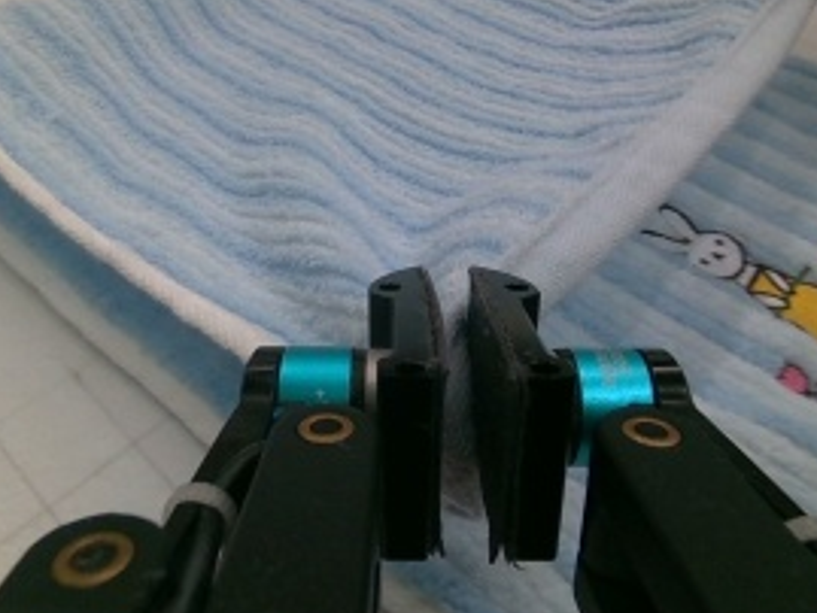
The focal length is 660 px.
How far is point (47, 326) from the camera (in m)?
0.16
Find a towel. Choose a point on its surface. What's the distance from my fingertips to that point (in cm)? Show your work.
Where the fingertips would meet: pixel (439, 338), depth ~ 11.4 cm
Towel: pixel (290, 113), depth ~ 21.1 cm
Forward = object depth - fingertip depth = 21.1 - 11.4 = 9.7 cm
Right of the fingertips ~ -3.9 cm
Down from the fingertips ~ -6.5 cm
Straight-line distance = sqrt(forward**2 + right**2 + down**2) = sqrt(9.7**2 + (-3.9)**2 + (-6.5)**2) = 12.3 cm
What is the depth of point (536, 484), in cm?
8.1
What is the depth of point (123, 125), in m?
0.20
